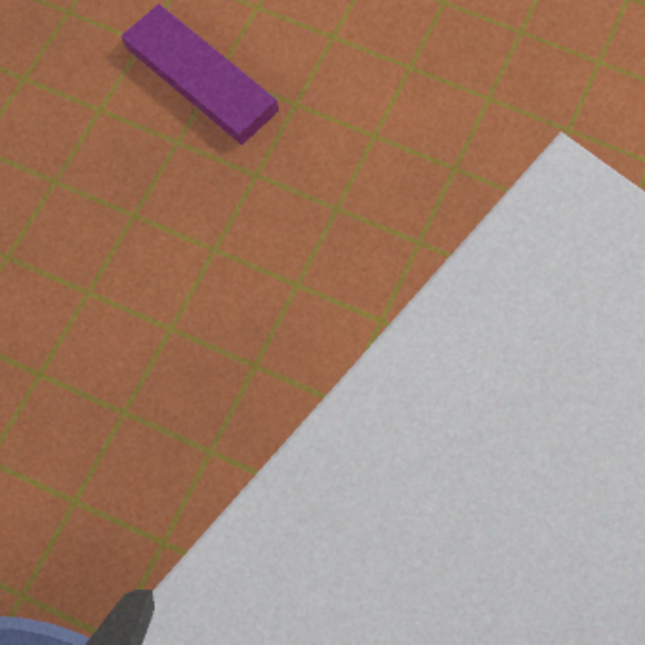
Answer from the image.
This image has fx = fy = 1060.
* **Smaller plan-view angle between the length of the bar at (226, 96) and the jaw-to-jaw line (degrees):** 42
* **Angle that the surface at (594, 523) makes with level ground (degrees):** 0
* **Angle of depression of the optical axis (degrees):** 71
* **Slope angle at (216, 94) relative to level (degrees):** 0
